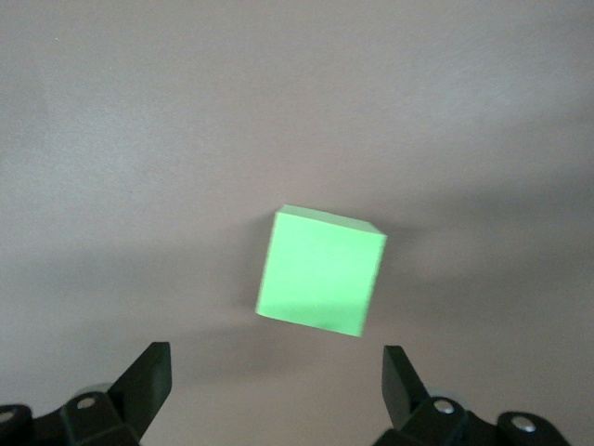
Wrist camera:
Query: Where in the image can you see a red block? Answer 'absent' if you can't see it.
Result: absent
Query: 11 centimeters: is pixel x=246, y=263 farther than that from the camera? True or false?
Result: true
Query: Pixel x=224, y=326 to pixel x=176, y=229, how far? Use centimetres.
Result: 8
